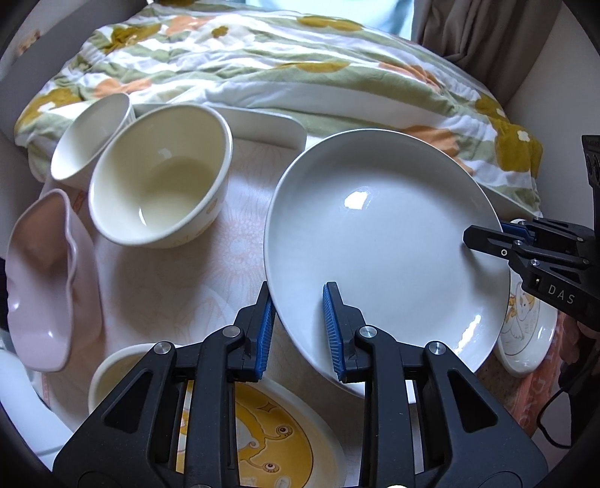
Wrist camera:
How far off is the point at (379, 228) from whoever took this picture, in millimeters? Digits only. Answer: 149
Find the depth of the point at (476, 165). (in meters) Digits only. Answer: 0.439
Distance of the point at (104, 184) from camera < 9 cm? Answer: No
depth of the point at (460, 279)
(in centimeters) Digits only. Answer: 14.0
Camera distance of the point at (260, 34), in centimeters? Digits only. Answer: 56.7
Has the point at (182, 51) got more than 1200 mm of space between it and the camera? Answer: No
